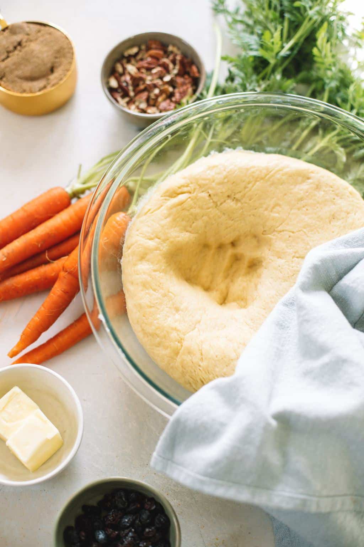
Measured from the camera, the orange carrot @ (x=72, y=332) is 65.5 cm away.
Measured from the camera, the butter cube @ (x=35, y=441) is 60.0 cm away.
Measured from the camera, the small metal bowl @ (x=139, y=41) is 70.0 cm away.
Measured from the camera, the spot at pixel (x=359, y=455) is 52.4 cm away.
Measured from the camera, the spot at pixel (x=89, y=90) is 71.8 cm away.
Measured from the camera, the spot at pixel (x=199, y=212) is 59.9 cm away.
